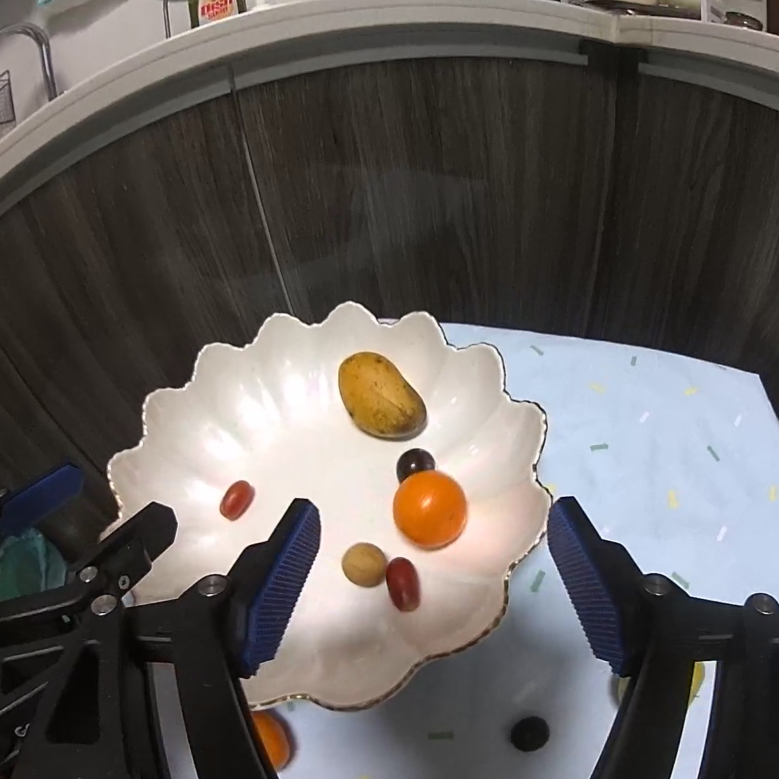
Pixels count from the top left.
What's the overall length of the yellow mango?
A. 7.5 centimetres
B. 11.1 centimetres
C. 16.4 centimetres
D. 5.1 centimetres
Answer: A. 7.5 centimetres
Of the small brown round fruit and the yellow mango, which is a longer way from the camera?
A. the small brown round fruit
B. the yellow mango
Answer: B. the yellow mango
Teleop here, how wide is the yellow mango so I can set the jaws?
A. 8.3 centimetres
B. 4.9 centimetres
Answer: B. 4.9 centimetres
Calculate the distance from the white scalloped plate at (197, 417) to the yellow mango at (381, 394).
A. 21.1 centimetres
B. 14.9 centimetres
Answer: B. 14.9 centimetres
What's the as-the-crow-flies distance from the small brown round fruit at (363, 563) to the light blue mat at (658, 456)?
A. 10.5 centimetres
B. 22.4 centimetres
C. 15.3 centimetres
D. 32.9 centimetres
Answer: B. 22.4 centimetres
